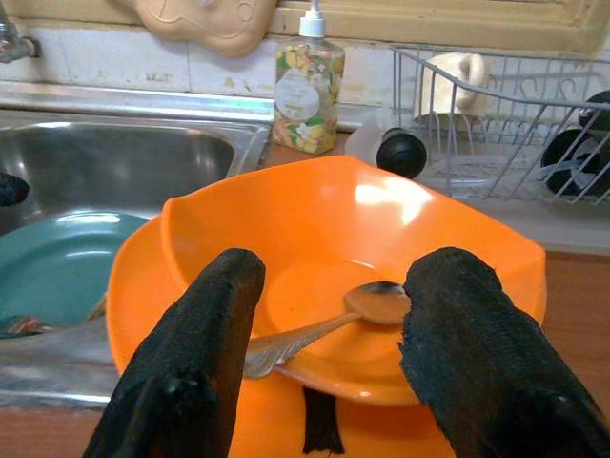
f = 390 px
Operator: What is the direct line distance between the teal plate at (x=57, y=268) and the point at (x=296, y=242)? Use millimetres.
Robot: 301 millimeters.
